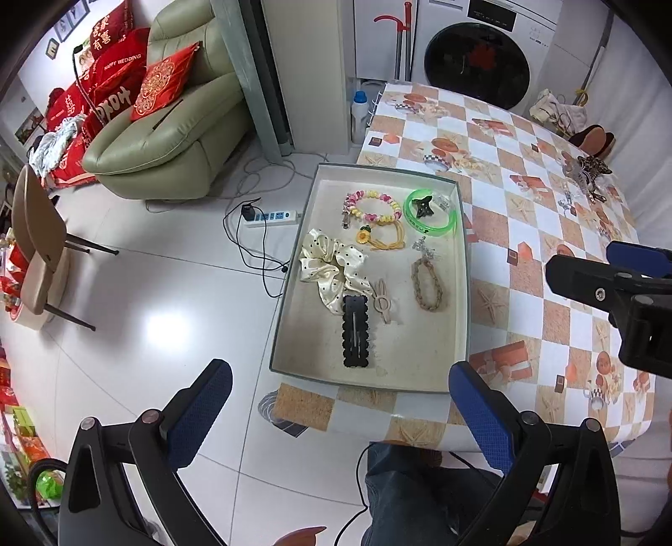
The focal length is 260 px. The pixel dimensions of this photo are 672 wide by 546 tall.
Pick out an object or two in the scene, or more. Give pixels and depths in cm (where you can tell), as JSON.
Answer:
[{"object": "cream dotted scrunchie", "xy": [332, 269], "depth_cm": 29.4}, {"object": "green bangle", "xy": [433, 214]}, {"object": "black scalloped hair clip", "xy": [356, 332], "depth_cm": 28.7}, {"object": "beige rabbit clip", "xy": [381, 303], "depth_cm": 30.3}, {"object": "braided brown bracelet", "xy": [429, 286]}, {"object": "yellow sunflower hair tie", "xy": [382, 237]}]

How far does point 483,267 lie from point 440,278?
0.073m

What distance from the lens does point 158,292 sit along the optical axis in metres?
0.956

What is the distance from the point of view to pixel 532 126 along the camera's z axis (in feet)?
1.422

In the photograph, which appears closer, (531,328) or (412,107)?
(531,328)

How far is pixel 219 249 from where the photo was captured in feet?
3.282

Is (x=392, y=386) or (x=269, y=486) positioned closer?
(x=392, y=386)

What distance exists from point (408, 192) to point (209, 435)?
0.979 metres

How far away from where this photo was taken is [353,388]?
0.890ft

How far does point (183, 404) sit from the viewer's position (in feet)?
0.231

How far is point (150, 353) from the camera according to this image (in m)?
0.868

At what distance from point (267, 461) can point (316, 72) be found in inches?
55.84

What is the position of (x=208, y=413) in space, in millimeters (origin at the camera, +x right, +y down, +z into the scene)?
(-50, 49, 81)

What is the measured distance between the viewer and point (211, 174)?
875 millimetres

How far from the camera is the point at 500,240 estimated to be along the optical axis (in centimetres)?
33.4

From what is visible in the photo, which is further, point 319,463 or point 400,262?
point 319,463

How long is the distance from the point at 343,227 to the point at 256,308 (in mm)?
664

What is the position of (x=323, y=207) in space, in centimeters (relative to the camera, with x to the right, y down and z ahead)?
(-2.2, -11.4, 35.8)
